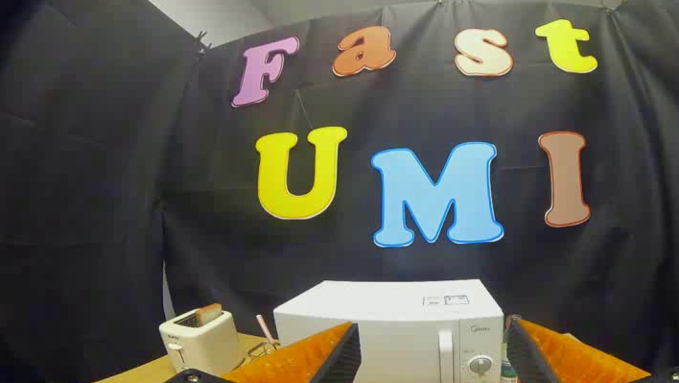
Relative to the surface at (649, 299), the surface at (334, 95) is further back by 0.503 m.
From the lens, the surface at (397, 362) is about 0.439 m away.
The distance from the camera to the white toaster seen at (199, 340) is 0.550 m.
